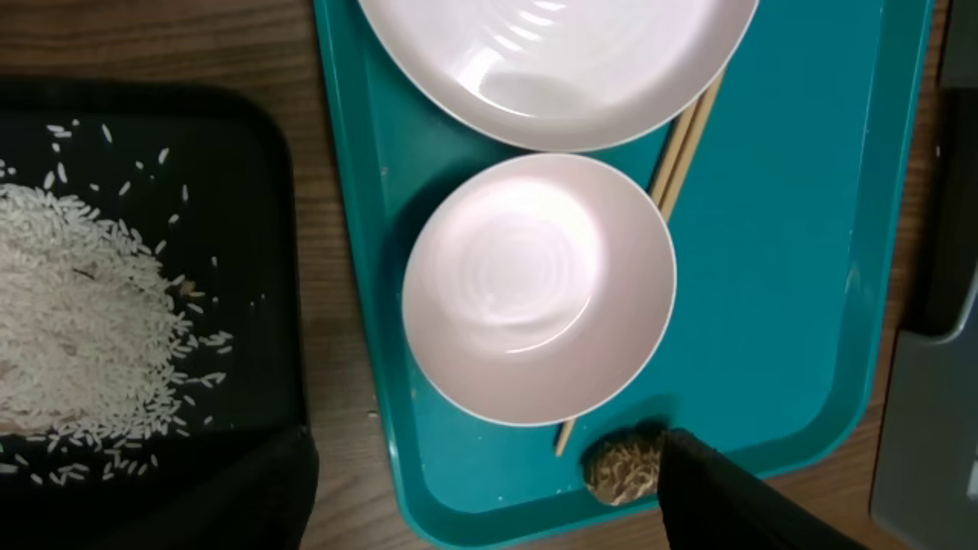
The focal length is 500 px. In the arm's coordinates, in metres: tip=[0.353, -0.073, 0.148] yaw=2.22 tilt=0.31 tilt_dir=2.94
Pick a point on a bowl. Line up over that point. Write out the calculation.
Bowl: pixel (538, 298)
Where the gripper would land: (420, 283)
Error right in the image ≈ 0.061 m
Error up in the image ≈ -0.016 m
Image right, in the arm's axes = (cos(yaw), sin(yaw)) = (cos(2.22), sin(2.22)) = (-0.605, 0.797)
Image up, in the arm's axes = (-sin(yaw), cos(yaw)) = (-0.797, -0.605)
Move = error right × image right + error up × image up = 0.061 × (-0.605, 0.797) + (-0.016) × (-0.797, -0.605) = (-0.024, 0.058) m
Goal = tip + move = (0.353, -0.073) + (-0.024, 0.058) = (0.329, -0.015) m
Length of the move = √((-0.024)² + 0.058²) = 0.063 m
Lined up already (within 0.02 m)? 0.063 ≥ 0.02, so no
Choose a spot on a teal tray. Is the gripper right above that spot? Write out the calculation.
Teal tray: pixel (755, 379)
Where the gripper would land: (420, 283)
Error right in the image ≈ 0.210 m
Error up in the image ≈ -0.083 m
Image right, in the arm's axes = (cos(yaw), sin(yaw)) = (cos(2.22), sin(2.22)) = (-0.605, 0.797)
Image up, in the arm's axes = (-sin(yaw), cos(yaw)) = (-0.797, -0.605)
Move = error right × image right + error up × image up = 0.210 × (-0.605, 0.797) + (-0.083) × (-0.797, -0.605) = (-0.061, 0.218) m
Goal = tip + move = (0.353, -0.073) + (-0.061, 0.218) = (0.292, 0.145) m
Length of the move = √((-0.061)² + 0.218²) = 0.226 m
Lined up (within 0.02 m)? 0.226 ≥ 0.02, so no
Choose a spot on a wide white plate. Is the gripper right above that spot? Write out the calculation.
Wide white plate: pixel (566, 75)
Where the gripper would land: (420, 283)
Error right in the image ≈ 0.071 m
Error up in the image ≈ 0.090 m
Image right, in the arm's axes = (cos(yaw), sin(yaw)) = (cos(2.22), sin(2.22)) = (-0.605, 0.797)
Image up, in the arm's axes = (-sin(yaw), cos(yaw)) = (-0.797, -0.605)
Move = error right × image right + error up × image up = 0.071 × (-0.605, 0.797) + 0.090 × (-0.797, -0.605) = (-0.115, 0.002) m
Goal = tip + move = (0.353, -0.073) + (-0.115, 0.002) = (0.238, -0.071) m
Length of the move = √((-0.115)² + 0.002²) = 0.115 m
Lined up (within 0.02 m)? 0.115 ≥ 0.02, so no
